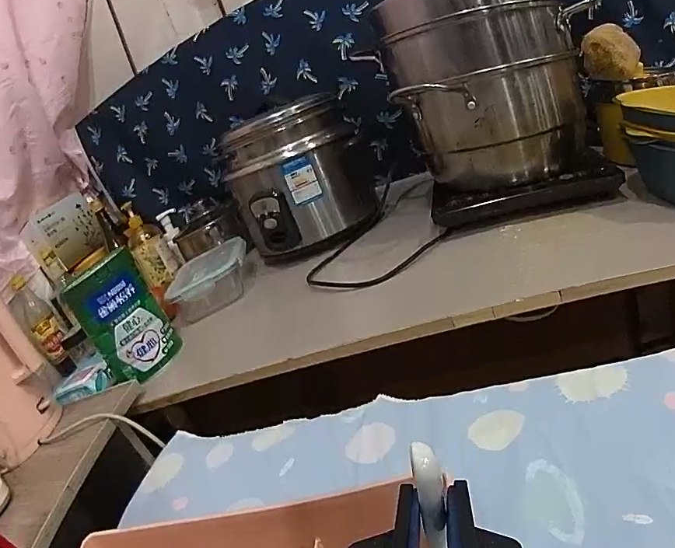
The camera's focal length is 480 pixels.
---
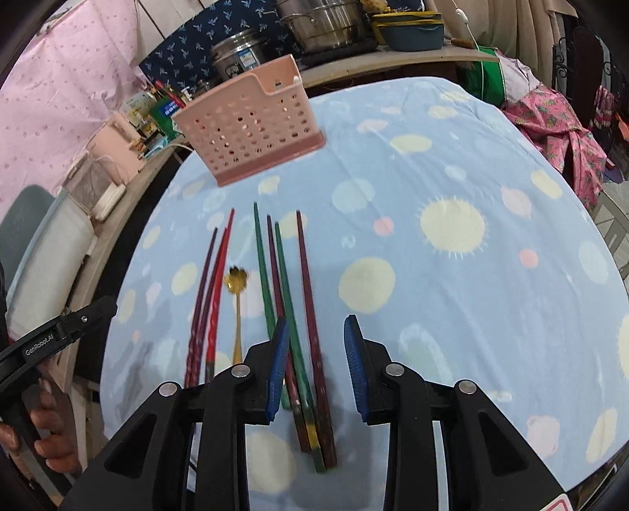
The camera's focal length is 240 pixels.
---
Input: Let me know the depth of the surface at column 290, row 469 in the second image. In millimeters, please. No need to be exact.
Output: about 127mm
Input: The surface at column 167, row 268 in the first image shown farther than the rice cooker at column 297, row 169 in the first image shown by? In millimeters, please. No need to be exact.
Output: about 225mm
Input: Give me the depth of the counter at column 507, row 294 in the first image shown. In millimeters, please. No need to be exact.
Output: about 480mm
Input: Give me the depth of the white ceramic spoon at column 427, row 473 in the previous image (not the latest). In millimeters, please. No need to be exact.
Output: about 110mm
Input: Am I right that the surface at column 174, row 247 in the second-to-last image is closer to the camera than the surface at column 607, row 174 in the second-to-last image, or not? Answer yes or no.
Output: no
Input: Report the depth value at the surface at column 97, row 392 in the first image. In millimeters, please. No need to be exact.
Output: about 663mm
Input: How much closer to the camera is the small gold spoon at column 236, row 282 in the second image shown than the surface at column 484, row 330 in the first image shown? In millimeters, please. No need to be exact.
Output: 340mm
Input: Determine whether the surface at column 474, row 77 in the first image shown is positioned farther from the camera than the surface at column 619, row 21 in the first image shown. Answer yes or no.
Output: no
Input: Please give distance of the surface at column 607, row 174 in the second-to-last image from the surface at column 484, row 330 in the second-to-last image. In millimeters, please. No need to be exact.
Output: about 289mm
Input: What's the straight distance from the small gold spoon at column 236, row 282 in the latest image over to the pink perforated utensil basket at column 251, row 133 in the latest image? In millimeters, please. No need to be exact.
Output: about 207mm
